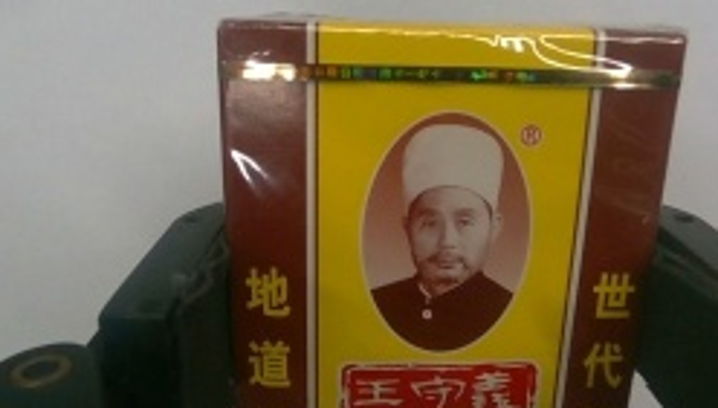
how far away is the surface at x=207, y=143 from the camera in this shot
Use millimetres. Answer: 176 mm
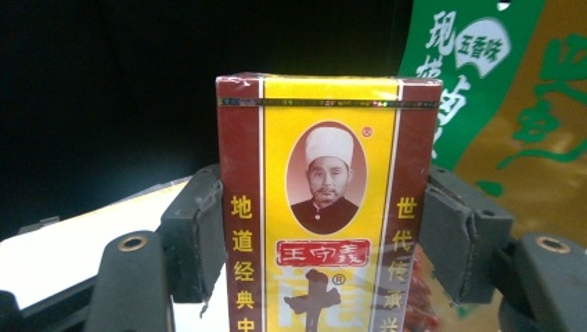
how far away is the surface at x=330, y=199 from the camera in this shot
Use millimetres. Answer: 87 mm
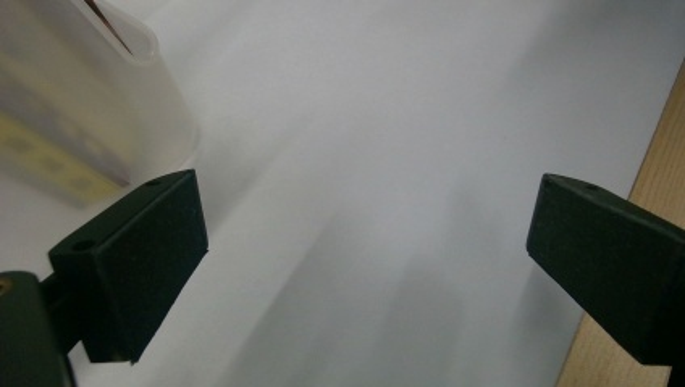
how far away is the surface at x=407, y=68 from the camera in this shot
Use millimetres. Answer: 182 mm
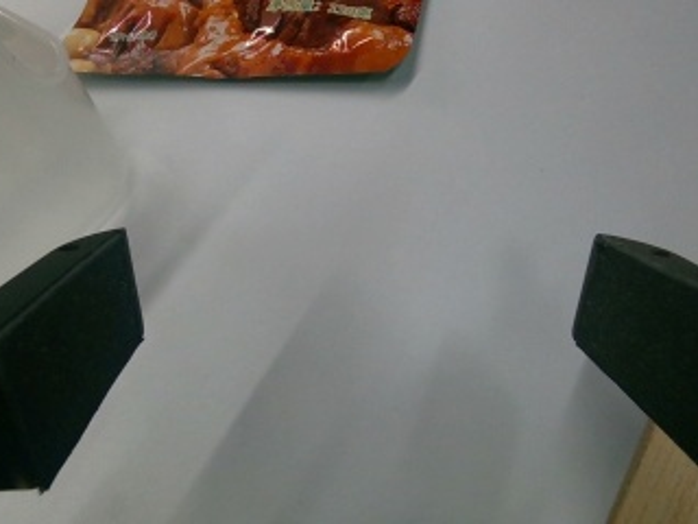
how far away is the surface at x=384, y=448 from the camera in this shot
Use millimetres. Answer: 118 mm
